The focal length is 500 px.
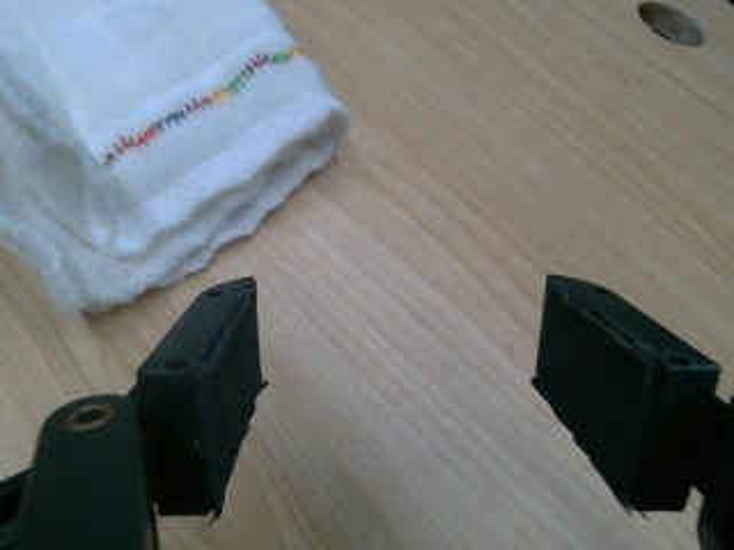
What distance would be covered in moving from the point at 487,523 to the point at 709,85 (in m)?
0.31

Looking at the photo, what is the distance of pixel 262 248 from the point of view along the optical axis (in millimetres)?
175

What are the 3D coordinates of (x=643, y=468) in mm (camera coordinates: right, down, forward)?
(40, 28, 72)

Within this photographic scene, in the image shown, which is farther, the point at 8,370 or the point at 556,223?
the point at 556,223

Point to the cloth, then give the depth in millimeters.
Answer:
(104, 150), 158 millimeters

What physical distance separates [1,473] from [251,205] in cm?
10.4

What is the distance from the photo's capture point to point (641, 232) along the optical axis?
22.6 centimetres

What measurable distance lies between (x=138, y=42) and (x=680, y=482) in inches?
7.74

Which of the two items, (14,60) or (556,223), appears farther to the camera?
(556,223)

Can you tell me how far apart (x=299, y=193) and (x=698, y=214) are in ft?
0.63

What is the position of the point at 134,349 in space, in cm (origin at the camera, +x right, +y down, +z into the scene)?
(-6.9, 2.2, 14.6)

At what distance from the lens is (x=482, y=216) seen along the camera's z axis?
0.21 m

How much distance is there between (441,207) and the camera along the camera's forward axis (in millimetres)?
205

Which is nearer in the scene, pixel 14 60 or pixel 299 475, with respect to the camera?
pixel 299 475

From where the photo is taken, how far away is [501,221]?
8.24 inches

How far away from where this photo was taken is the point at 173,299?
0.16 meters

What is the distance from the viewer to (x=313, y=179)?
19.6 cm

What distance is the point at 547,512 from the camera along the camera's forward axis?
152mm
